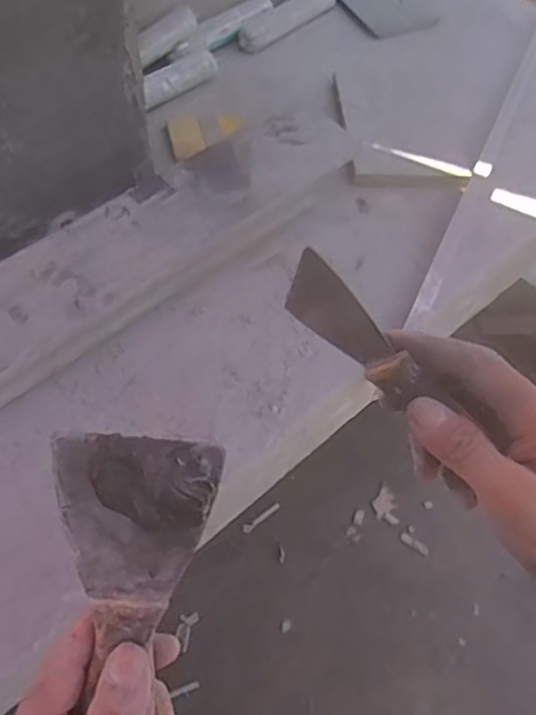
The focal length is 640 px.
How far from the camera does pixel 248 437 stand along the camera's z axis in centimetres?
84.2

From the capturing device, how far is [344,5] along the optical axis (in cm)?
146.0

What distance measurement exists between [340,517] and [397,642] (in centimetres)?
31.6

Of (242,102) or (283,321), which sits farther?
(242,102)

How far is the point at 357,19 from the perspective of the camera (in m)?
1.467

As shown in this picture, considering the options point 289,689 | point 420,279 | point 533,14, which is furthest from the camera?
point 533,14

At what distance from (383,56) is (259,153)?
608 millimetres

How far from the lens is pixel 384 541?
1.536 m

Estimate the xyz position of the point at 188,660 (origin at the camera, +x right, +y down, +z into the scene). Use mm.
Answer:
(-175, 667, 1371)

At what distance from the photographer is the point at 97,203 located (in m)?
0.958

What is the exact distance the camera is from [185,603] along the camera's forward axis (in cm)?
144.8

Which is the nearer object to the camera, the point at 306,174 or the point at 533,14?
the point at 306,174

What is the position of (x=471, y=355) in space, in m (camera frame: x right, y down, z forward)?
(0.101, 0.000, 0.321)

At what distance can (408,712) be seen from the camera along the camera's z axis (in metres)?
1.398

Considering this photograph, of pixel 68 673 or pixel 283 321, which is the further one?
pixel 283 321

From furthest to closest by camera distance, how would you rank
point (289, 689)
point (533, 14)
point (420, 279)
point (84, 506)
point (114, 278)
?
1. point (533, 14)
2. point (289, 689)
3. point (420, 279)
4. point (114, 278)
5. point (84, 506)

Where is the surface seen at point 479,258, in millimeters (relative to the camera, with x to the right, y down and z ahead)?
(339, -158, 1048)

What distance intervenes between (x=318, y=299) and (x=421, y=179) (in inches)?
34.47

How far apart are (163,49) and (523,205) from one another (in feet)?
2.366

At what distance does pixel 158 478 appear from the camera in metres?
0.268

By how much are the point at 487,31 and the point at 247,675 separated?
1.568 m

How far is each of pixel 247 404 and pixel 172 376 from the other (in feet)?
0.364

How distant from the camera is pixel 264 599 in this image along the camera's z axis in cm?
148.0
